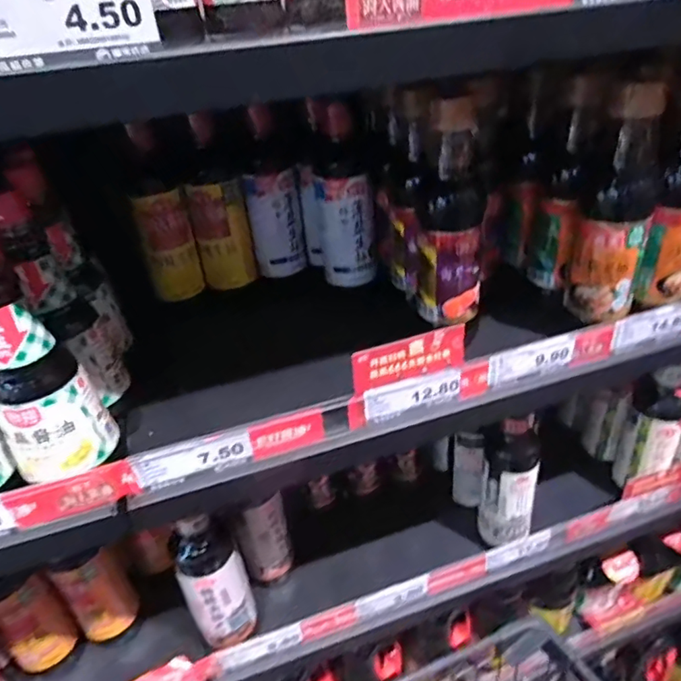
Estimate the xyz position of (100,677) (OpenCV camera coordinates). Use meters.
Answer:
(-0.274, 0.385, 0.607)

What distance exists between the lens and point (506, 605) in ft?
2.620

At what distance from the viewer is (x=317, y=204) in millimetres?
595

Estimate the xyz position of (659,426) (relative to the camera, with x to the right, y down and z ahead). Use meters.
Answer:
(0.383, 0.103, 0.633)

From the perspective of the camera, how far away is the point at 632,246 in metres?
0.457

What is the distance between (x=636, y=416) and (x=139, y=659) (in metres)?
0.668

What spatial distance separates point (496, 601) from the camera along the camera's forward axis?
79.7cm

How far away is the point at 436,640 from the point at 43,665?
0.506 m

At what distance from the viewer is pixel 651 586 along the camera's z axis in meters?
0.878

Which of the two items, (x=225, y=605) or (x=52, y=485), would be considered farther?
(x=225, y=605)

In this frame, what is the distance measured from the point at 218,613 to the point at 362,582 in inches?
8.21

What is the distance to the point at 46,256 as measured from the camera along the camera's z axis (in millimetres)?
420

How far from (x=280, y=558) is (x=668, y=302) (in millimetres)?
502

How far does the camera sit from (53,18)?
25.2 centimetres

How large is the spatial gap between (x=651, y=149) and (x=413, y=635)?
2.253 ft

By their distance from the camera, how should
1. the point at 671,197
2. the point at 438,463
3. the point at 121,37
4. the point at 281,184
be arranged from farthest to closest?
the point at 438,463 > the point at 281,184 > the point at 671,197 > the point at 121,37

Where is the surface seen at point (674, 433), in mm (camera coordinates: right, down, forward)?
(403, 112, 636)

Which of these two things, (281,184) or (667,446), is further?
(667,446)

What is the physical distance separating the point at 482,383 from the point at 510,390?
0.123 feet

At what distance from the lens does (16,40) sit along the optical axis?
0.831 ft

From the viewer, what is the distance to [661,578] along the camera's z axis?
0.876 meters

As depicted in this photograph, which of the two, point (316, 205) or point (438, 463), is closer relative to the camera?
point (316, 205)

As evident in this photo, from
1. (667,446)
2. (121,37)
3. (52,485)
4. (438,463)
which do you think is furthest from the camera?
(438,463)
